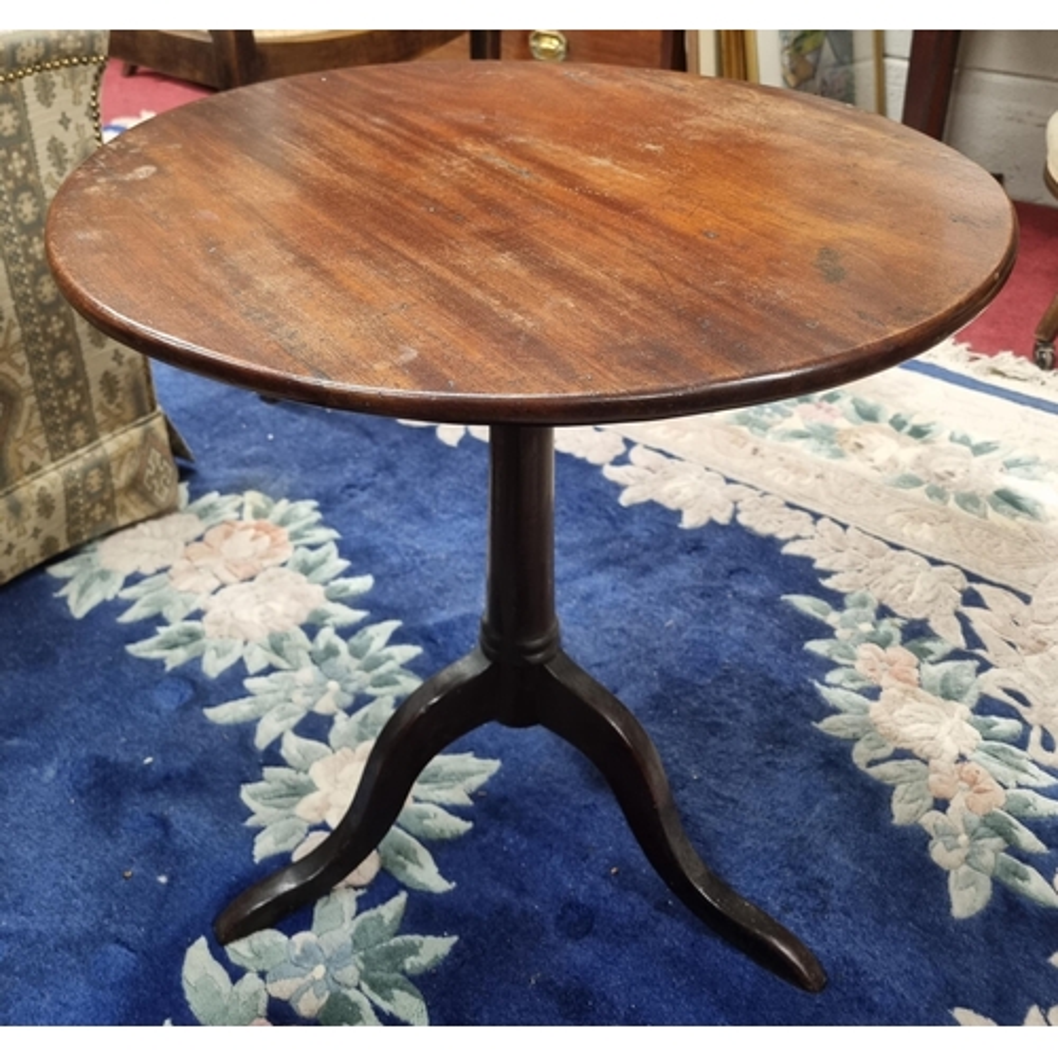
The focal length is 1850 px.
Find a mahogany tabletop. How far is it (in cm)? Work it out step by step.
Pixel: (530, 240)
Edge pixels: (47, 240), (1012, 248)
Size in pixels = √((1012 - 47)² + (248 - 240)²) = 965 px
True size ≈ 76.7 cm
Depth = focal length · true size / size in pixels = 1850 · 76.7 / 965 = 147.0 cm
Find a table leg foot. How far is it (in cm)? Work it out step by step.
Pixel: (661, 817)
Edge pixels: (546, 665), (809, 991)
Size in pixels = √((809 - 546)² + (991 - 665)²) = 419 px
True size ≈ 38.2 cm
Depth = focal length · true size / size in pixels = 1850 · 38.2 / 419 = 168.7 cm
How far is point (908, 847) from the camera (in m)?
1.78
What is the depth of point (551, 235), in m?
1.48
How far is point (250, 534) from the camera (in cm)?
222.0
